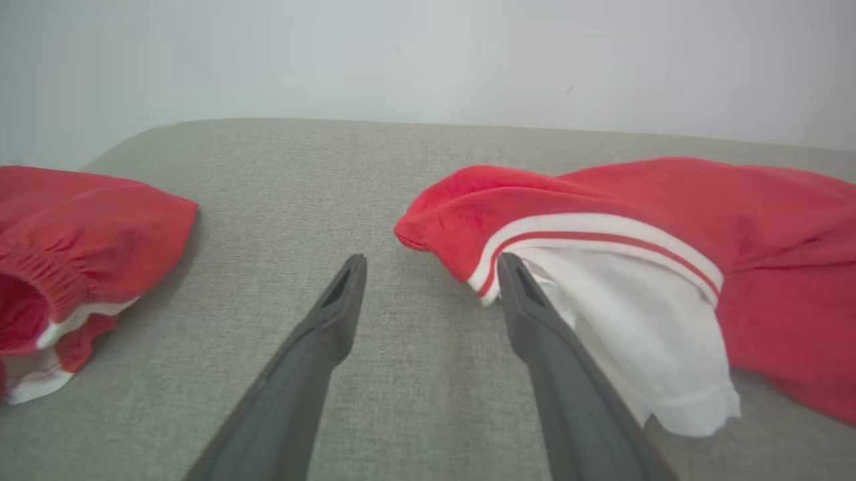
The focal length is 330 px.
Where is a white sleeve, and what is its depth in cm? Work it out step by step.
Pixel: (640, 316)
Edges: (592, 250), (720, 425)
Size in the image = √((720 − 592)² + (425 − 250)²) = 217 px
True size ≈ 9.2 cm
Depth = focal length × true size / size in the image = 330 × 9.2 / 217 = 14.0 cm
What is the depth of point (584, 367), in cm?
6.7
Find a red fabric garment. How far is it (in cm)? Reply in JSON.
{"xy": [750, 226], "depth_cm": 16.8}
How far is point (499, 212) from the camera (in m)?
0.164
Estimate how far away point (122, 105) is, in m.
0.549
